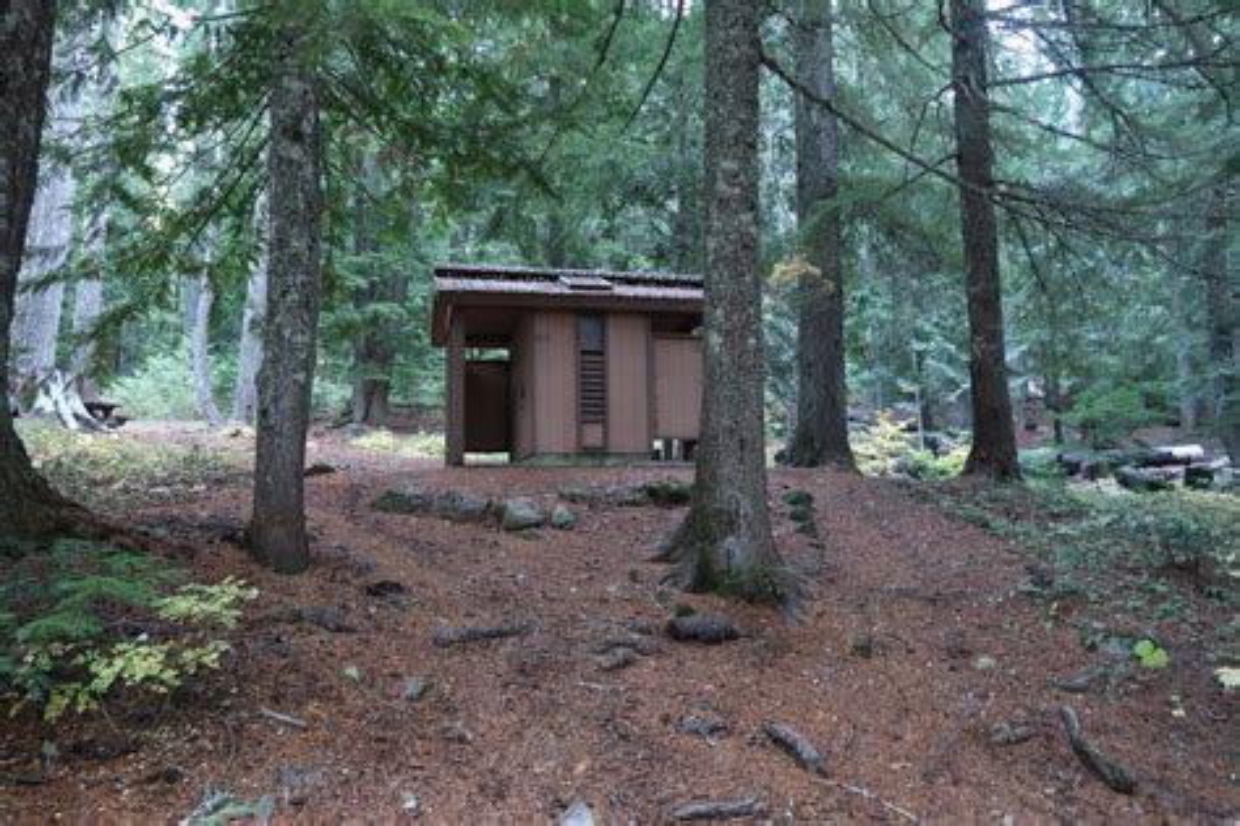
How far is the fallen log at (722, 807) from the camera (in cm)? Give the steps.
Edge pixels: (672, 810), (763, 806)
Actual size ≈ 34.8 cm
Size in pixels = sqrt((763 - 672)^2 + (810 - 806)^2) = 91 px
Focal length ≈ 880 px
Depth = focal length * actual size / size in pixels = 880 * 34.8 / 91 = 336.5 cm
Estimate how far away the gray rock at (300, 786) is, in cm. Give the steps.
Edge pixels: (278, 779), (323, 779)
Actual size ≈ 16.3 cm
Size in pixels = 323 - 278 = 45 px
Depth = focal length * actual size / size in pixels = 880 * 16.3 / 45 = 318.8 cm
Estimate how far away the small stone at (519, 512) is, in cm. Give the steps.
Edge pixels: (500, 515), (544, 515)
Actual size ≈ 38.0 cm
Size in pixels = 544 - 500 = 44 px
Depth = focal length * actual size / size in pixels = 880 * 38.0 / 44 = 760.0 cm
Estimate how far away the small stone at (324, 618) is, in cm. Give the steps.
Edge pixels: (300, 618), (353, 623)
Actual size ≈ 27.8 cm
Size in pixels = sqrt((353 - 300)^2 + (623 - 618)^2) = 53 px
Depth = focal length * actual size / size in pixels = 880 * 27.8 / 53 = 461.6 cm
